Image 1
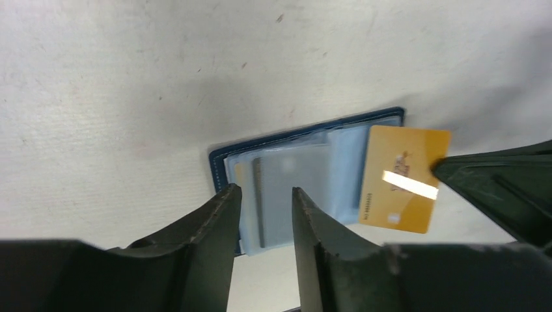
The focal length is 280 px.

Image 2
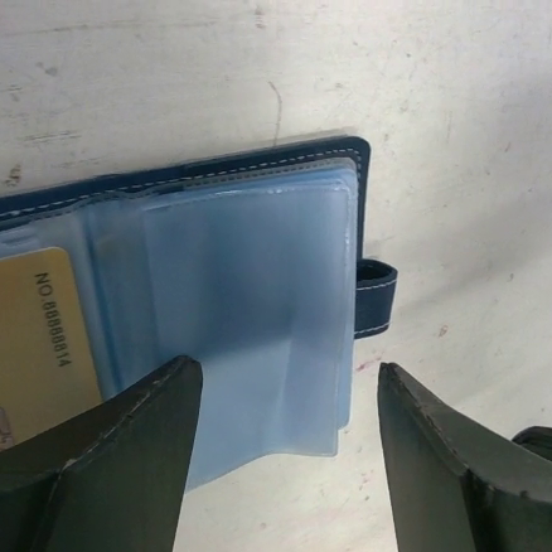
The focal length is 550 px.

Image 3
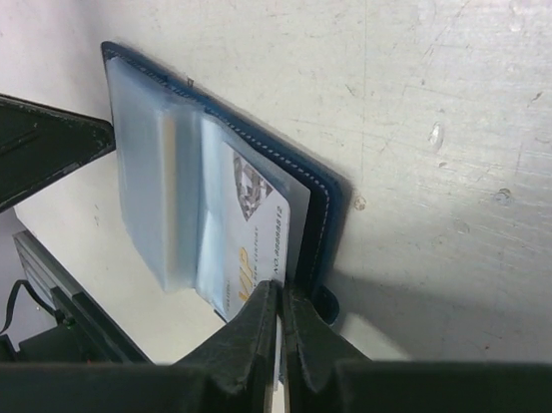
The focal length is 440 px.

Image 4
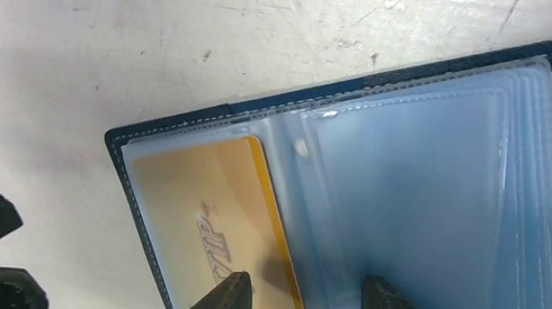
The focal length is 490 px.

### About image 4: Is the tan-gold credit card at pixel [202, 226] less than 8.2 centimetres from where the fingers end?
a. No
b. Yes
b. Yes

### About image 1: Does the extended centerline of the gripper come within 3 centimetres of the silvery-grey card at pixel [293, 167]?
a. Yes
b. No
b. No

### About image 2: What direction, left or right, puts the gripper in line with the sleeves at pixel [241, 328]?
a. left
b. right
a. left

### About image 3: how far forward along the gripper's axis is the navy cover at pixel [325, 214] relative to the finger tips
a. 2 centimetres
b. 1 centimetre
b. 1 centimetre

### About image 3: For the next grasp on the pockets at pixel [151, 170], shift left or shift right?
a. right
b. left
b. left

